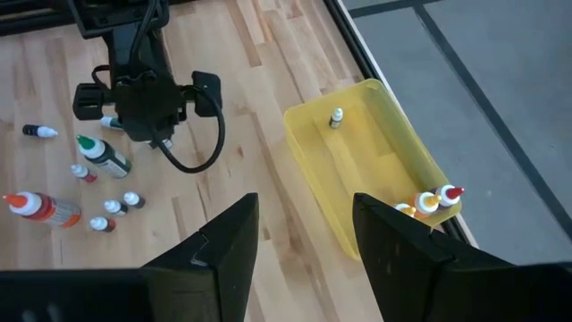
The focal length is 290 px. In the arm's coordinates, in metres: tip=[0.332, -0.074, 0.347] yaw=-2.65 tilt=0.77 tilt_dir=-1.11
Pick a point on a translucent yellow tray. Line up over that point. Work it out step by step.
Translucent yellow tray: at (368, 156)
Spot straight below the gripper: (285, 266)
Offset right in the picture ≈ 0.147 m
Offset up in the picture ≈ 0.182 m
Picture right, in the arm's axes = (cos(yaw), sin(yaw)) = (cos(-2.65), sin(-2.65)) = (-0.882, -0.472)
Picture up, in the arm's axes = (-sin(yaw), cos(yaw)) = (0.472, -0.882)
Move = offset right · picture right + offset up · picture up = 0.147 · (-0.882, -0.472) + 0.182 · (0.472, -0.882) = (-0.044, -0.230) m
Target = tip + move = (0.332, -0.074) + (-0.044, -0.230) = (0.288, -0.304) m
Distance to move = √((-0.044)² + (-0.230)²) = 0.234 m
Lined up before moving (within 0.02 m)? 0.234 ≥ 0.02, so no
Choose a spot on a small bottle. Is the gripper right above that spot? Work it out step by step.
Small bottle: at (38, 207)
Spot straight below the gripper: (285, 266)
Offset right in the picture ≈ -0.315 m
Offset up in the picture ≈ 0.062 m
Picture right, in the arm's axes = (cos(yaw), sin(yaw)) = (cos(-2.65), sin(-2.65)) = (-0.882, -0.472)
Picture up, in the arm's axes = (-sin(yaw), cos(yaw)) = (0.472, -0.882)
Move = offset right · picture right + offset up · picture up = -0.315 · (-0.882, -0.472) + 0.062 · (0.472, -0.882) = (0.307, 0.094) m
Target = tip + move = (0.332, -0.074) + (0.307, 0.094) = (0.639, 0.020) m
Distance to move = √(0.307² + 0.094²) = 0.321 m
Lined up (within 0.02 m)? 0.321 ≥ 0.02, so no
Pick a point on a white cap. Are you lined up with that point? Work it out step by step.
White cap: at (98, 223)
Spot straight below the gripper: (285, 266)
Offset right in the picture ≈ -0.263 m
Offset up in the picture ≈ 0.052 m
Picture right, in the arm's axes = (cos(yaw), sin(yaw)) = (cos(-2.65), sin(-2.65)) = (-0.882, -0.472)
Picture up, in the arm's axes = (-sin(yaw), cos(yaw)) = (0.472, -0.882)
Move = offset right · picture right + offset up · picture up = -0.263 · (-0.882, -0.472) + 0.052 · (0.472, -0.882) = (0.257, 0.078) m
Target = tip + move = (0.332, -0.074) + (0.257, 0.078) = (0.589, 0.004) m
Distance to move = √(0.257² + 0.078²) = 0.269 m
Lined up (within 0.02 m)? 0.269 ≥ 0.02, so no
